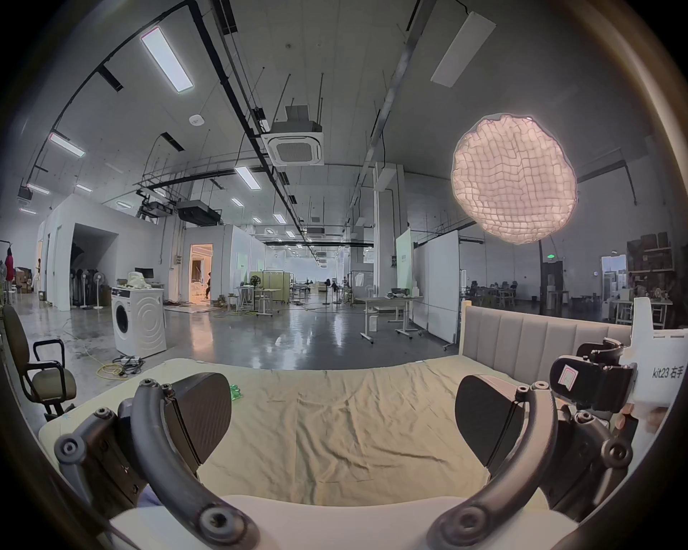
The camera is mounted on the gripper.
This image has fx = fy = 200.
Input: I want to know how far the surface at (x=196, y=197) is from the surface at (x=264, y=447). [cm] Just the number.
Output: 851.0
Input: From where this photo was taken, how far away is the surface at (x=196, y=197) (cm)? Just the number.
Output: 605.5
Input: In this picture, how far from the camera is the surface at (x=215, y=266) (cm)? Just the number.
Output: 638.8
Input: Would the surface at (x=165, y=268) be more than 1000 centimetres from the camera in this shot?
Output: No.
